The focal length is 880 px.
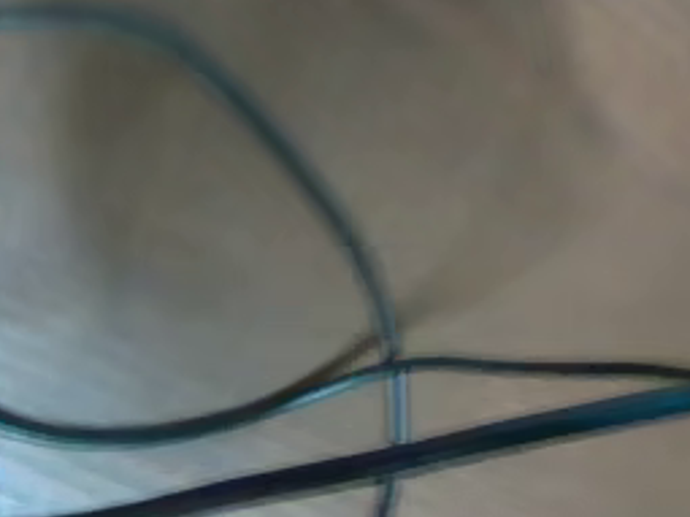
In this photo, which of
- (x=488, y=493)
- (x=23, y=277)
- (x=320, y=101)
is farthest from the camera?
(x=488, y=493)

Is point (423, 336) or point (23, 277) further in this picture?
point (423, 336)

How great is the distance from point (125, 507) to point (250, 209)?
3.79 inches

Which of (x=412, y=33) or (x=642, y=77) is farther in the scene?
(x=642, y=77)

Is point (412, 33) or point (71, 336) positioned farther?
point (412, 33)

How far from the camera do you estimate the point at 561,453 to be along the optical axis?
31.1cm

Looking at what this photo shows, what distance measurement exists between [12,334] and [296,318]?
84mm

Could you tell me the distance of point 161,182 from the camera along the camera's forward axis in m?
0.266

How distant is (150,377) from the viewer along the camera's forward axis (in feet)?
0.874

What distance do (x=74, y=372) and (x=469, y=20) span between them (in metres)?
0.171

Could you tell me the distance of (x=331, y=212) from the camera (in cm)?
28.3

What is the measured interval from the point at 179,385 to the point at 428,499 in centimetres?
9.2

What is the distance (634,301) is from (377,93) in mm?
122

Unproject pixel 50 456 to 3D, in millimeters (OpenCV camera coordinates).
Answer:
(-85, 57, 258)

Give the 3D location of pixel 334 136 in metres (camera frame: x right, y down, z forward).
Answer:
(-0.003, -0.039, 0.282)

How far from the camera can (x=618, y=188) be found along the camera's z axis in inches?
12.43

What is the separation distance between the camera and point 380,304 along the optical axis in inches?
11.36

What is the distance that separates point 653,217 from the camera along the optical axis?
0.321 metres

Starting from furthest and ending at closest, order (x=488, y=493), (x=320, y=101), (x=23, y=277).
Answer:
(x=488, y=493), (x=320, y=101), (x=23, y=277)

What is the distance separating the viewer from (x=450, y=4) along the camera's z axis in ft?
0.963

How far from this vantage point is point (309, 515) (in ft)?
0.928

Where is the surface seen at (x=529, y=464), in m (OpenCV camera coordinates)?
(0.064, 0.071, 0.307)

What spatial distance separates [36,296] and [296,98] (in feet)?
0.323
